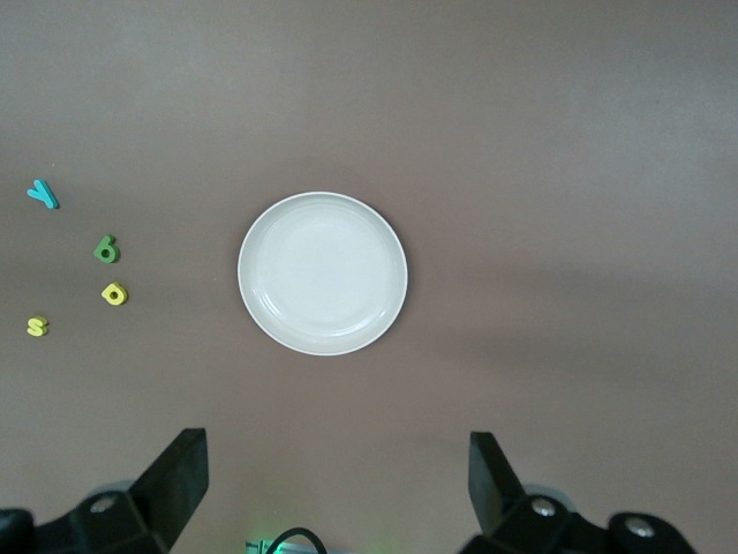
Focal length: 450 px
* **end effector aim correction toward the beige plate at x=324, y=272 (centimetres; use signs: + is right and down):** (-4, -2)
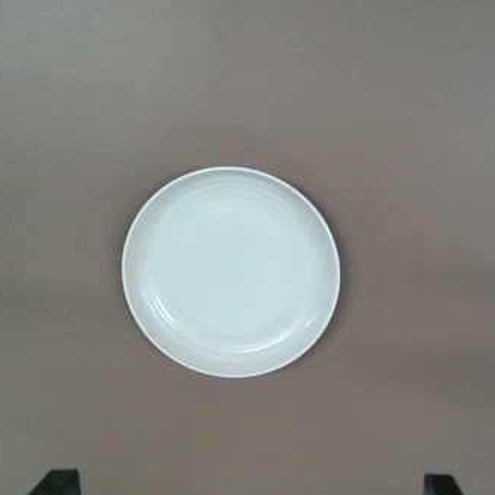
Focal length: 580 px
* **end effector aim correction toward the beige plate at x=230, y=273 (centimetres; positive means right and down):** (-5, -2)
